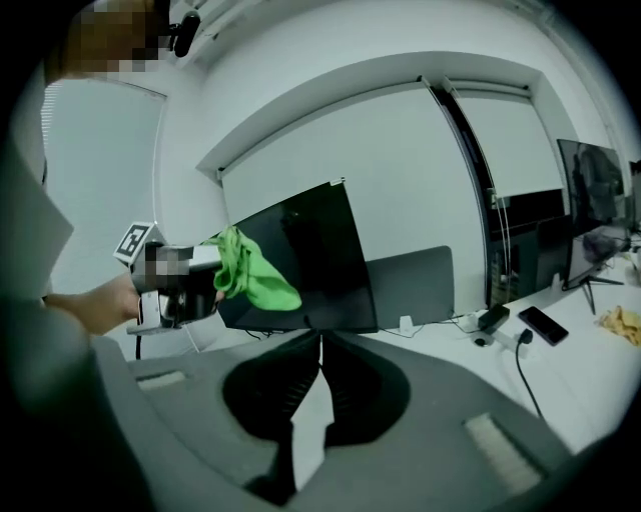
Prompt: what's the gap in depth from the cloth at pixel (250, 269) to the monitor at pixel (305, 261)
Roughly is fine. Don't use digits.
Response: sixteen centimetres

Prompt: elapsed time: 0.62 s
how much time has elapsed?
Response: 0.62 s

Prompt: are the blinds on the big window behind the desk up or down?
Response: the big window's blind is pulled down.

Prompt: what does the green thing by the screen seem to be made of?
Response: soft fabric

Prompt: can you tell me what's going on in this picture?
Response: a wide-angle view of a white desk area with dark screens, where someone is using a handheld device to hold a green cloth up to one of the screens.

